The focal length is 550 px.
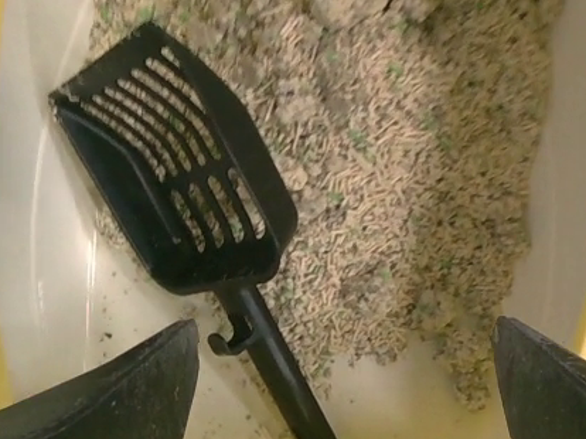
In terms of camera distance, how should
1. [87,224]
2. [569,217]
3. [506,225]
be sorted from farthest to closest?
[87,224], [506,225], [569,217]

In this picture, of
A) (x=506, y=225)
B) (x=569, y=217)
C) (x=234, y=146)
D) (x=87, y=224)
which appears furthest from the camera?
(x=87, y=224)

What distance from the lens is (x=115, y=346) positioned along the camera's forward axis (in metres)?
0.310

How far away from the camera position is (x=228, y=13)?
28.5cm

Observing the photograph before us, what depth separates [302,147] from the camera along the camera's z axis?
273 mm

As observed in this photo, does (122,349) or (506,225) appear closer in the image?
(506,225)

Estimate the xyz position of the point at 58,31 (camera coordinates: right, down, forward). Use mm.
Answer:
(-115, -92, 294)

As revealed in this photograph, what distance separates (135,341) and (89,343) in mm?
24

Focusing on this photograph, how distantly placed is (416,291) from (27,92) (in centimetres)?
21.6

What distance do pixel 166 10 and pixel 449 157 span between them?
0.164 metres

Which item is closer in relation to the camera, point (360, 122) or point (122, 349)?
point (360, 122)

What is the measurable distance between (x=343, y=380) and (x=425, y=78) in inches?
6.56

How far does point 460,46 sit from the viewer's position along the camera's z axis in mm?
279

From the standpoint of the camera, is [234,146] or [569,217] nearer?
[234,146]

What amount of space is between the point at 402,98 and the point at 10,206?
18.7 cm

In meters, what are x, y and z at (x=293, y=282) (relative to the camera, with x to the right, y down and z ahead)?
(0.001, 0.033, 0.292)

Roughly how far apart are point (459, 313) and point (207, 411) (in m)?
0.151

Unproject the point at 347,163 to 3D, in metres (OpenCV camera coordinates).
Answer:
(0.027, -0.027, 0.273)

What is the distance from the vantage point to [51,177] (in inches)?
11.53

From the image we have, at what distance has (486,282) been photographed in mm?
302

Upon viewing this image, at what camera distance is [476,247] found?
0.300 meters

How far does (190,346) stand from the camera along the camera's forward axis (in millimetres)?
150

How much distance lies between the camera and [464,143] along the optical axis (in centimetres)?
28.1
